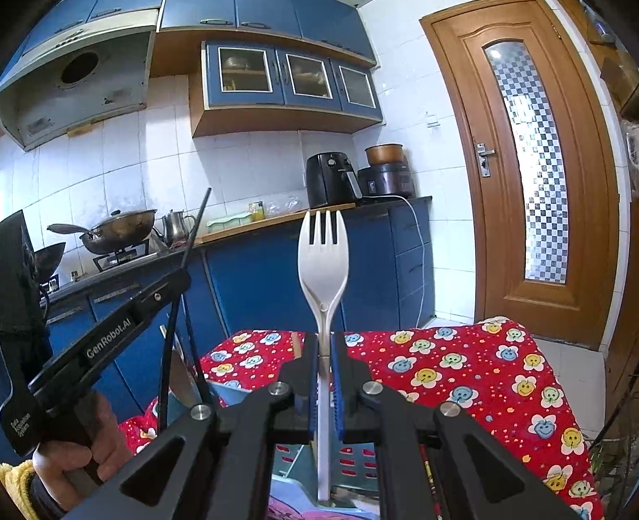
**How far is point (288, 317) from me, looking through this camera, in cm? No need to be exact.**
roughly 85 cm

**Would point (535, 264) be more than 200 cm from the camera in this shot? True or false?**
false

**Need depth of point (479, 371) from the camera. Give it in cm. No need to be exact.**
roughly 26 cm

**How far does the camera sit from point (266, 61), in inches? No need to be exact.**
roughly 36 in

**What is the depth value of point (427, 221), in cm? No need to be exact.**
roughly 139 cm

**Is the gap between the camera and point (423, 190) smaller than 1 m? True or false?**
false

